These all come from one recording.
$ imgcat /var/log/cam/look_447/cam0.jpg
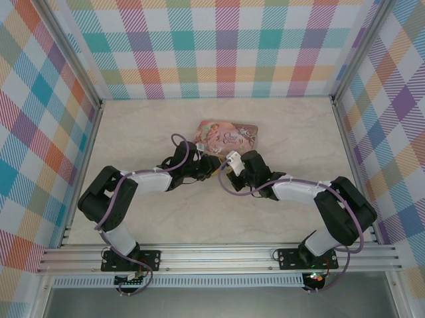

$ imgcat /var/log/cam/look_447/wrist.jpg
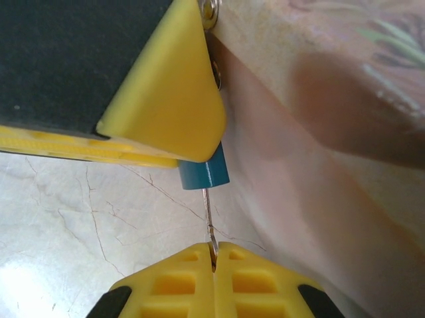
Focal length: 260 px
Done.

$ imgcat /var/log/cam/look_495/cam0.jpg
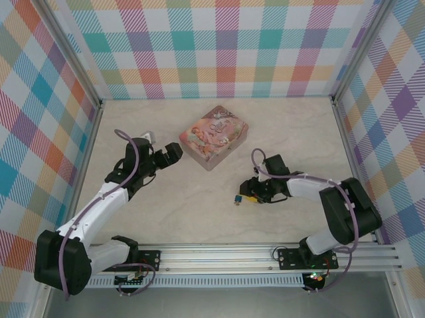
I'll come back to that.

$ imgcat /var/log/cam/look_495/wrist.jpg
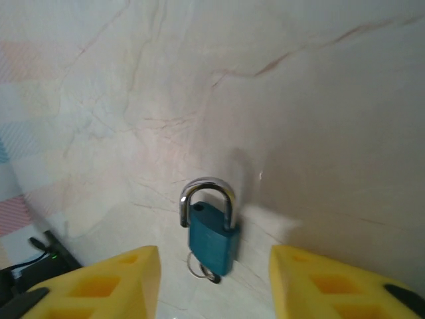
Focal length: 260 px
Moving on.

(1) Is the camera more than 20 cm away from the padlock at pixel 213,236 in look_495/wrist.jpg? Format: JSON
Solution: {"answer": false}
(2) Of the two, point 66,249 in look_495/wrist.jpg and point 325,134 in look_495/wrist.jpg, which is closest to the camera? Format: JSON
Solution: {"answer": "point 325,134 in look_495/wrist.jpg"}
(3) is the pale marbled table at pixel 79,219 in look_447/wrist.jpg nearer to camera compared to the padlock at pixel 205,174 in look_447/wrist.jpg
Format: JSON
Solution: {"answer": false}
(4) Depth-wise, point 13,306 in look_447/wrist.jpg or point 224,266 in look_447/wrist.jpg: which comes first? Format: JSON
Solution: {"answer": "point 224,266 in look_447/wrist.jpg"}
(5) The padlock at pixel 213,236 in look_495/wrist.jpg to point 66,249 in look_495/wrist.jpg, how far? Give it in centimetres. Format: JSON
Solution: {"answer_cm": 41.8}
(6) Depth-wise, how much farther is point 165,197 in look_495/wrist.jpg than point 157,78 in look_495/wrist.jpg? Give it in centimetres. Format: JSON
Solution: {"answer_cm": 3.0}
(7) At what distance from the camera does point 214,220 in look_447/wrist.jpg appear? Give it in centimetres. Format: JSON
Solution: {"answer_cm": 15.8}
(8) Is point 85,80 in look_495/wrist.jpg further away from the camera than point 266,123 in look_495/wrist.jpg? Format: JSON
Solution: {"answer": true}
